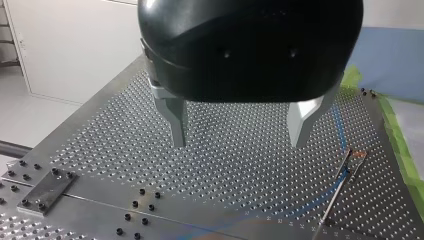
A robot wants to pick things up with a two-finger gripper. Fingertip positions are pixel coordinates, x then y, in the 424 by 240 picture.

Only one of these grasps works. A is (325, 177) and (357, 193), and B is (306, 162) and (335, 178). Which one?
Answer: A

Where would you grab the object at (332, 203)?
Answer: [[332, 181], [350, 189]]

